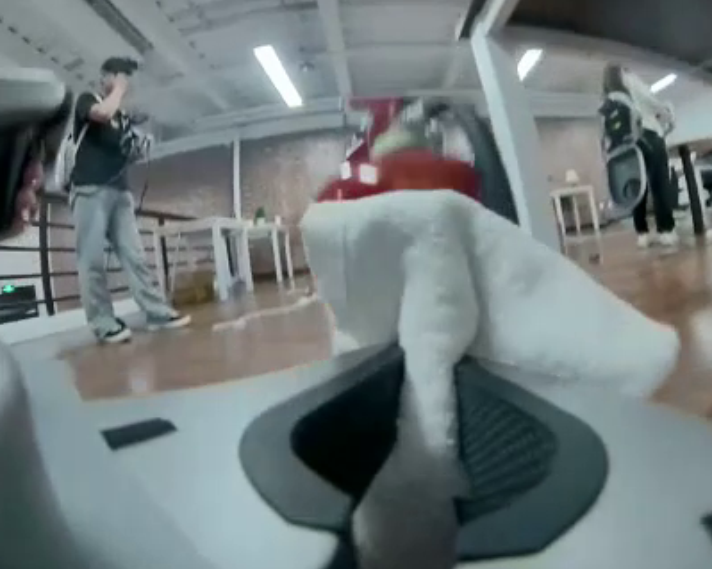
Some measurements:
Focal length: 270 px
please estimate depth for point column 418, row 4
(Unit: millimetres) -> 1841 mm
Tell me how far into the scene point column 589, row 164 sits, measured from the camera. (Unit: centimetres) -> 327.0 cm
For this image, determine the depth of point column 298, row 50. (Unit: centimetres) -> 268.3 cm
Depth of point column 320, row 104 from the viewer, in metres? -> 3.459 m
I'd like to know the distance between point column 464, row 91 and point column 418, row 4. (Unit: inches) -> 67.0 in
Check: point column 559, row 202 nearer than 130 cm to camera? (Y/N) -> N
